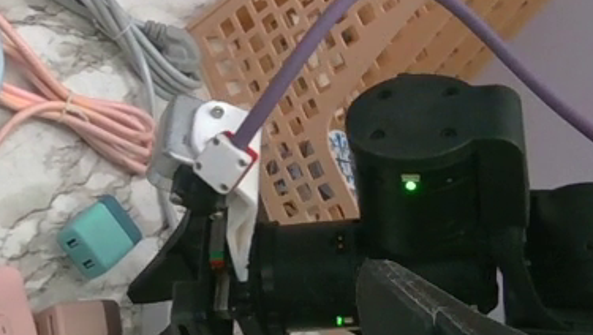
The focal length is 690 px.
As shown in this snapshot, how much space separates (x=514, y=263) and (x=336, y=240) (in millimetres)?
83

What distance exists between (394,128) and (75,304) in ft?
0.756

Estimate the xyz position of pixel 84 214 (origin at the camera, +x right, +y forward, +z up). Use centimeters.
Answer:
(-14.5, 45.2, -3.2)

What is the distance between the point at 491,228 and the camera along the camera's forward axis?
0.301 metres

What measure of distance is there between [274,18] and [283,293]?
328 mm

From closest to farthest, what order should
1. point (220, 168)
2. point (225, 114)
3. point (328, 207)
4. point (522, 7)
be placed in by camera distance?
point (220, 168), point (225, 114), point (328, 207), point (522, 7)

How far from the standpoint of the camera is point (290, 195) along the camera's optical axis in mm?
620

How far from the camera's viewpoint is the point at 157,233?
1.729ft

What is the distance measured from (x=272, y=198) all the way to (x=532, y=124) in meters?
0.354

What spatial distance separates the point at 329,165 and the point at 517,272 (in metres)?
0.302

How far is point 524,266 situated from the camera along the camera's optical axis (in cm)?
30.0

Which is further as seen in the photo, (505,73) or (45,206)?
(505,73)

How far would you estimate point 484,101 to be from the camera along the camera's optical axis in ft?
0.948

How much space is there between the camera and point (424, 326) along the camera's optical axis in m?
0.113

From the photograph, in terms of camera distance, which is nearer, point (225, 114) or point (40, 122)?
point (225, 114)

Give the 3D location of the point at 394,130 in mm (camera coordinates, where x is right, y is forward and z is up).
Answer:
(38, 286, 15)

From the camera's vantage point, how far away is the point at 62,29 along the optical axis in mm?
536

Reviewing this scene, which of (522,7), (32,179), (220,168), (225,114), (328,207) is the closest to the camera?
(220,168)

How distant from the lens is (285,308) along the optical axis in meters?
0.340

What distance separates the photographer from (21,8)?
51.2 cm

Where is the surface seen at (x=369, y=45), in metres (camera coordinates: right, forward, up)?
(0.054, 0.552, 0.095)

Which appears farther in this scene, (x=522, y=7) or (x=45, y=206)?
(x=522, y=7)

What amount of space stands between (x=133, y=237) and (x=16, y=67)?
15.2cm
